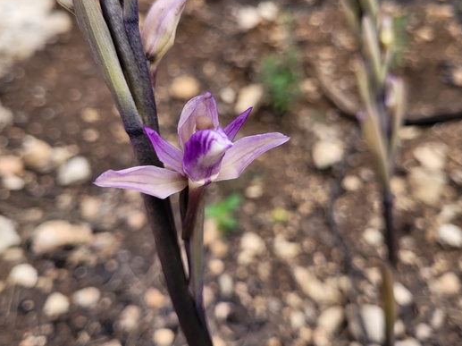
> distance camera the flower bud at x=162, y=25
Around 11.1cm
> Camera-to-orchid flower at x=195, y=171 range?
Around 10.3cm
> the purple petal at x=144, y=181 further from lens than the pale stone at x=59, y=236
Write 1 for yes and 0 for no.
0
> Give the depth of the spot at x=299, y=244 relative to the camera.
Around 23.3cm
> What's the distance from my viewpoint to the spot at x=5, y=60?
Around 27.1cm
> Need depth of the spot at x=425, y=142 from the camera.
Around 26.5cm
